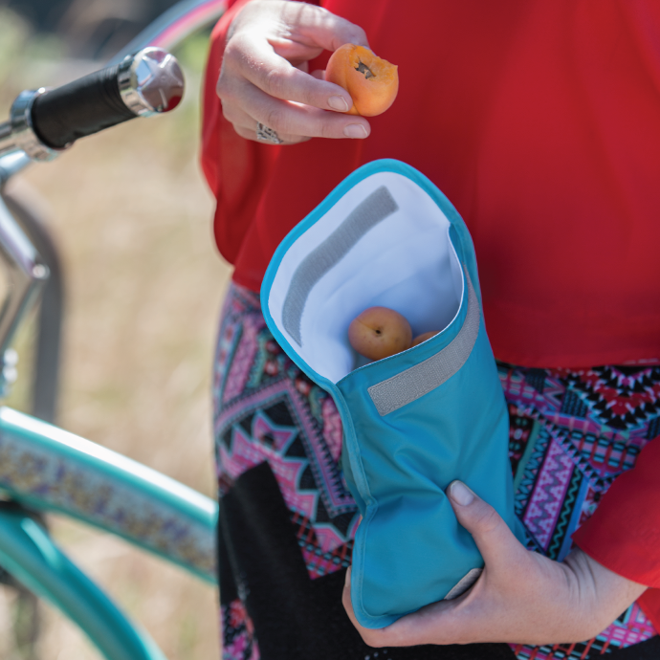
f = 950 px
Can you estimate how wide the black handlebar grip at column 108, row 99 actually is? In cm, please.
3.2 cm
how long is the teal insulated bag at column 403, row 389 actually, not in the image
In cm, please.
26.1 cm
